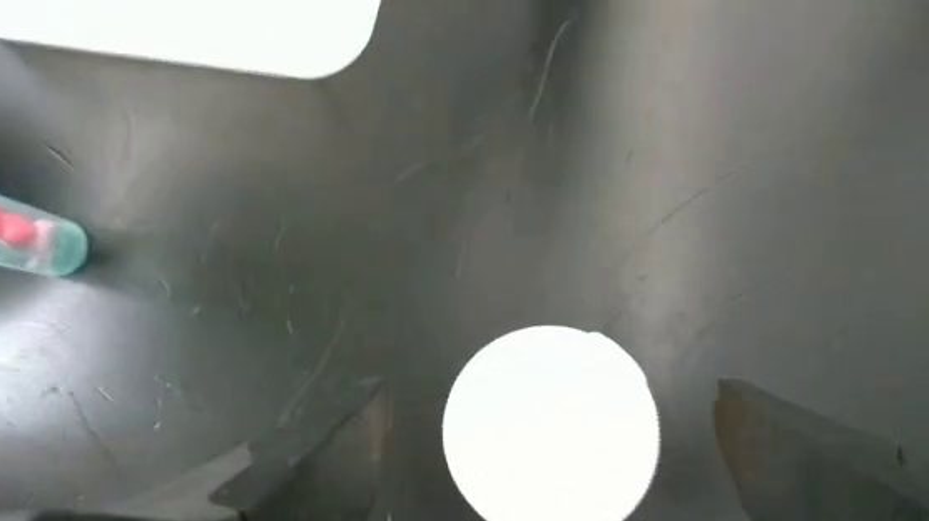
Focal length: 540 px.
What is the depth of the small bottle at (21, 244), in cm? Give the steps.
True size: about 2.3 cm
Edges: (15, 270), (30, 206)
Apparent size = sqrt((30 - 15)^2 + (270 - 206)^2) = 66 px
Depth = focal length * true size / apparent size = 540 * 2.3 / 66 = 18.8 cm
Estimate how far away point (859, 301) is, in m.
0.17
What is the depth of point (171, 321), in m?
0.20
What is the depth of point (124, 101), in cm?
21.2
